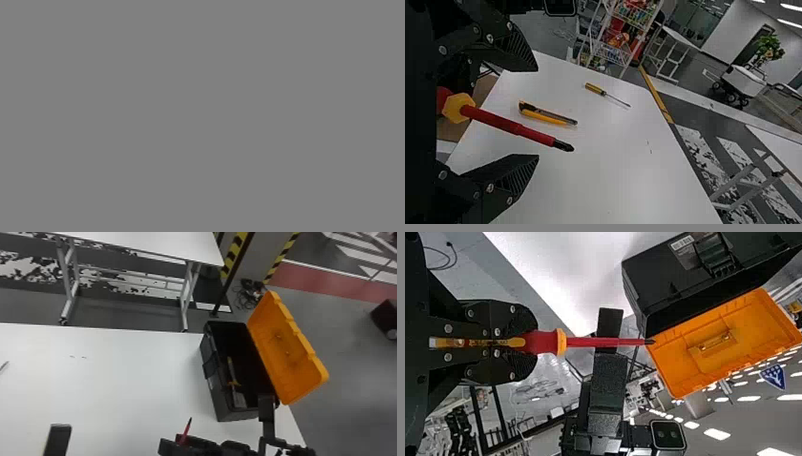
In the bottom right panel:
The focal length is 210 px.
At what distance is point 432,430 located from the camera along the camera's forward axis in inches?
116.95

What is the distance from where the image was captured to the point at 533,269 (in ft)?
1.243

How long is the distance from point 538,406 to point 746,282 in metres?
6.199

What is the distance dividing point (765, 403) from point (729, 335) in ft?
21.263

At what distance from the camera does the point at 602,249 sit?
1.331 feet

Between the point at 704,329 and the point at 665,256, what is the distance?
0.869ft

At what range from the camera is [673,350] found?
59.3cm

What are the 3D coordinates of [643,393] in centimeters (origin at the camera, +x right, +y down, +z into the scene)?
(133.1, 167.3, 699.0)

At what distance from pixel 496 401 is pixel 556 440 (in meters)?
0.905

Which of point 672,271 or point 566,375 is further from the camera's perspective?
point 566,375

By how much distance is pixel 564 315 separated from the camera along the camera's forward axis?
1.881 ft

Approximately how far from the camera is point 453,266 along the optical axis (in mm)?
1118

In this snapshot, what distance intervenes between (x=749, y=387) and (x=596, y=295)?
7796 mm

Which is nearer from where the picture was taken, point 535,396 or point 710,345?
point 710,345

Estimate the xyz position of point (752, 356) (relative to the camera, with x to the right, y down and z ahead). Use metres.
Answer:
(0.389, 0.033, 0.541)

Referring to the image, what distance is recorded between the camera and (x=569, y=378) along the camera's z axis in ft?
14.841

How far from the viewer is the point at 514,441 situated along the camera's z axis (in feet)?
5.240

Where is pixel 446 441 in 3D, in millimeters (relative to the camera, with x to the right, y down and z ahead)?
(-2335, 1450, 3050)

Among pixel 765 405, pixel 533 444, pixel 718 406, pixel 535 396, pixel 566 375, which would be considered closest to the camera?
pixel 533 444

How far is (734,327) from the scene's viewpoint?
1.915 ft

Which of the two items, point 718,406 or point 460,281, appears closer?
point 460,281

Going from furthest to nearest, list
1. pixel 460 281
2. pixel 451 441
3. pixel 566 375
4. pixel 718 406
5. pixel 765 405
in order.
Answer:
pixel 718 406
pixel 765 405
pixel 566 375
pixel 451 441
pixel 460 281

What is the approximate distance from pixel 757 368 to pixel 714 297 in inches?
312.53
